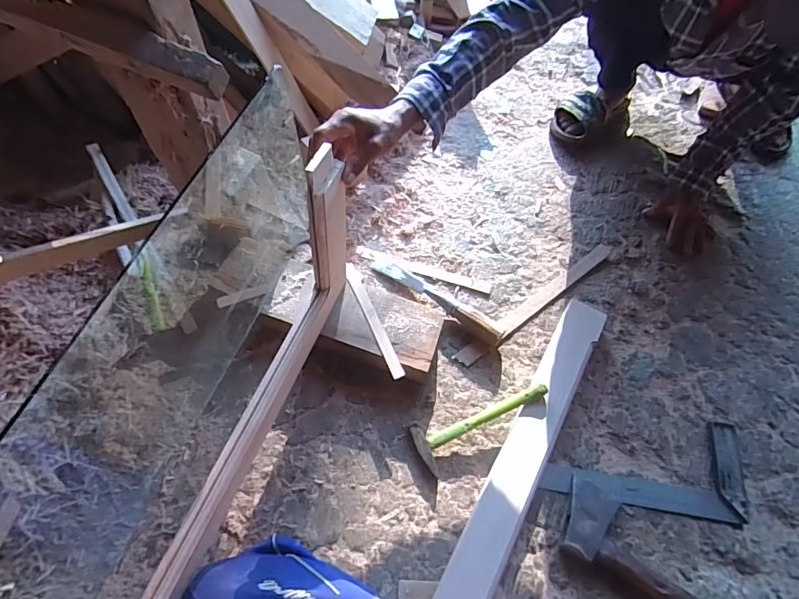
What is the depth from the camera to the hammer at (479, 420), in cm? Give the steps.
Opposite edges: (429, 472), (542, 384)
Actual size across the line of sight ≈ 23.6 cm
Apparent size = √((542 - 429)² + (472 - 384)²) = 143 px
Focal length ≈ 460 px
Distance = focal length · actual size / apparent size = 460 · 23.6 / 143 = 75.9 cm
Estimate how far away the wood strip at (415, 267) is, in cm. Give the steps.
Opposite edges: (355, 250), (491, 290)
Actual size across the line of sight ≈ 28.1 cm
Apparent size = √((491 - 355)² + (290 - 250)²) = 142 px
Distance = focal length · actual size / apparent size = 460 · 28.1 / 142 = 91.0 cm
